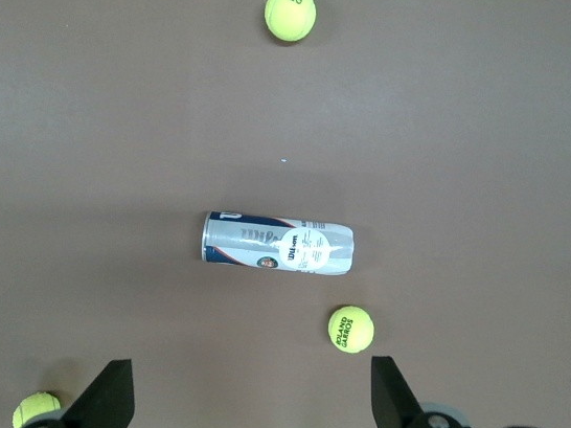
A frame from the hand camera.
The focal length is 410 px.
What's the approach-axis offset to the can at pixel (236, 240) from the fingertips?
A: 78.4 cm
B: 39.4 cm
Answer: B
how much to nudge the hand left or right for the can at pixel (236, 240)
A: 4.4 cm to the left
B: 4.4 cm to the right
Answer: A
